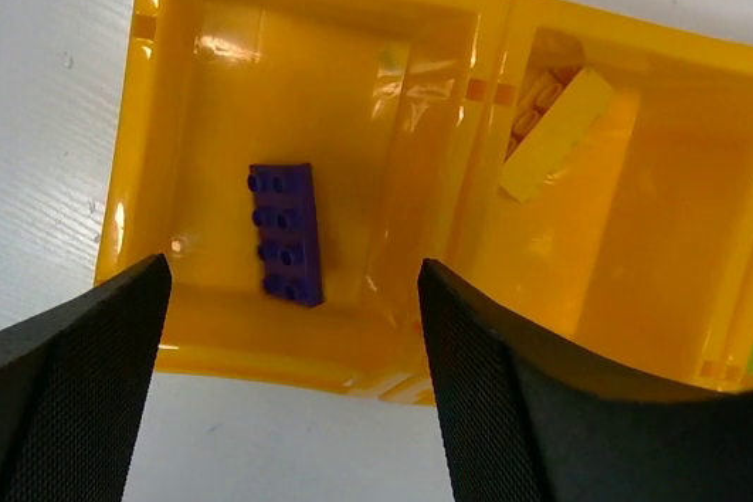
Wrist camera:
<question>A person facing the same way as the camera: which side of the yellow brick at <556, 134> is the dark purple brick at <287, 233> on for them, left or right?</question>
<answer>Left.</answer>
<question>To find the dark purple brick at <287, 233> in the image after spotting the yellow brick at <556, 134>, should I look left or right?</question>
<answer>Left.</answer>
